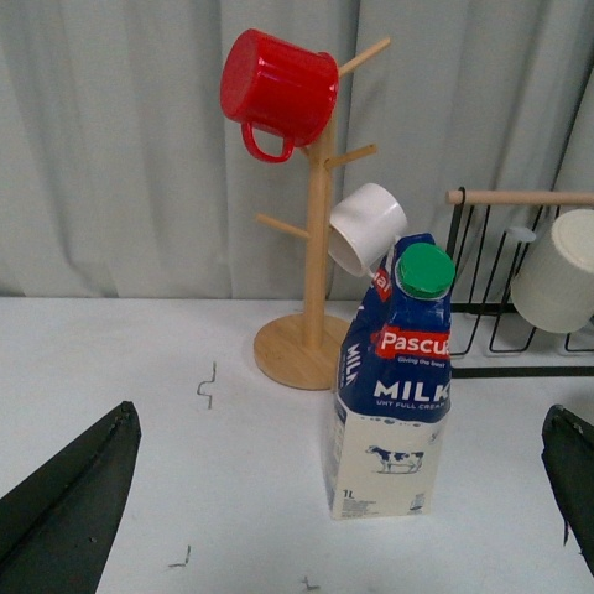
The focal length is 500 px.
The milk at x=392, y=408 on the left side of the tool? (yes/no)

no

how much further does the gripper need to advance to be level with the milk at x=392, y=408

Approximately 14.7 cm.

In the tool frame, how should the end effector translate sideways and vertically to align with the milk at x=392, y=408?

Right by 5.4 cm, then down by 13.2 cm.

